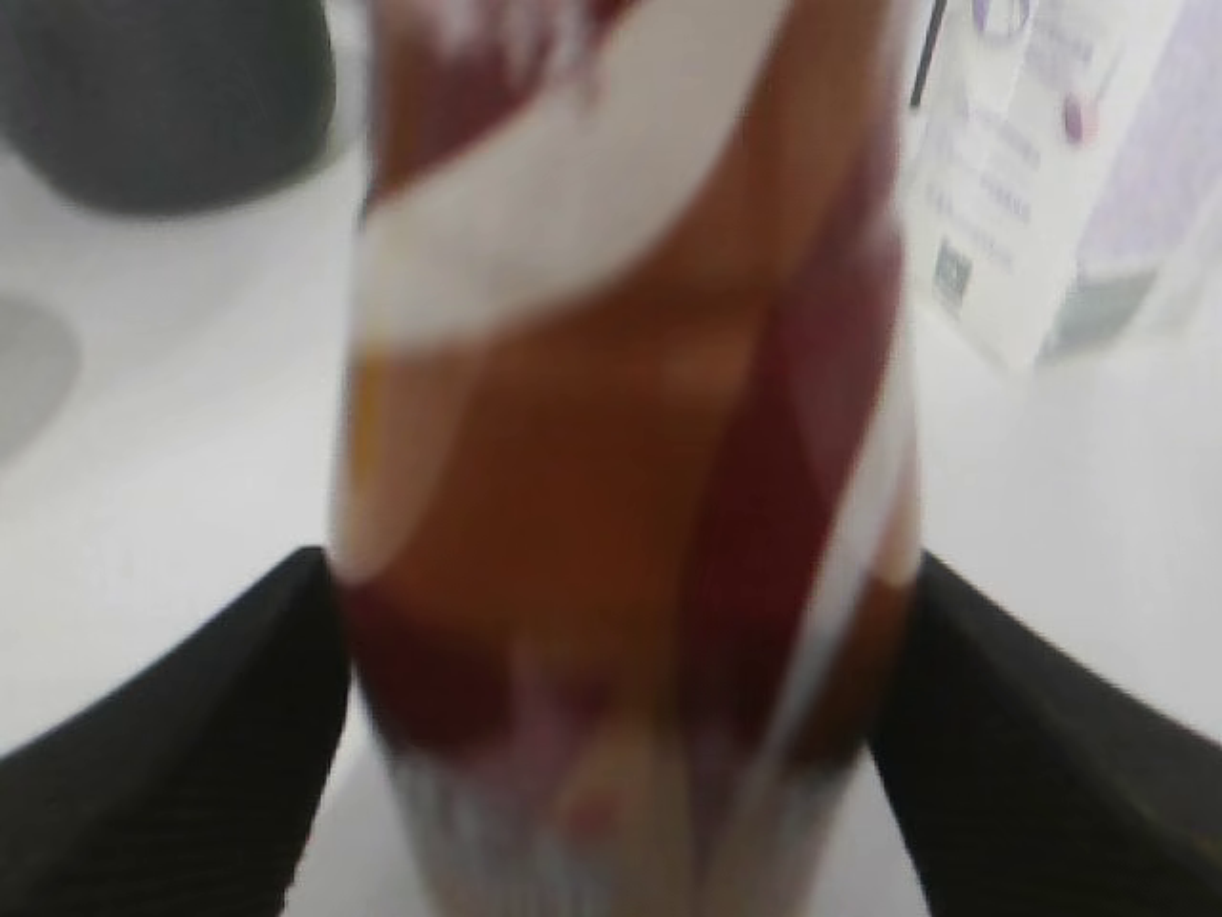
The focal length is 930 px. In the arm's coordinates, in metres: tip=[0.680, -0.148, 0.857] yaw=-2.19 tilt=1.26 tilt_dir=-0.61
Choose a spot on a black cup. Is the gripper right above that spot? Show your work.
Black cup: at (149, 106)
Spot straight below the gripper: (611, 740)
Offset right in the image ≈ -0.104 m
Offset up in the image ≈ 0.147 m
Image right, in the arm's axes = (cos(yaw), sin(yaw)) = (cos(-2.19), sin(-2.19)) = (-0.580, -0.814)
Image up, in the arm's axes = (-sin(yaw), cos(yaw)) = (0.814, -0.580)
Move = offset right × image right + offset up × image up = -0.104 × (-0.580, -0.814) + 0.147 × (0.814, -0.580) = (0.180, -0.001) m
Target = tip + move = (0.680, -0.148) + (0.180, -0.001) = (0.860, -0.149) m
Length of the move = √(0.180² + (-0.001)²) = 0.180 m
Lined up (within 0.02 m)? 0.180 ≥ 0.02, so no
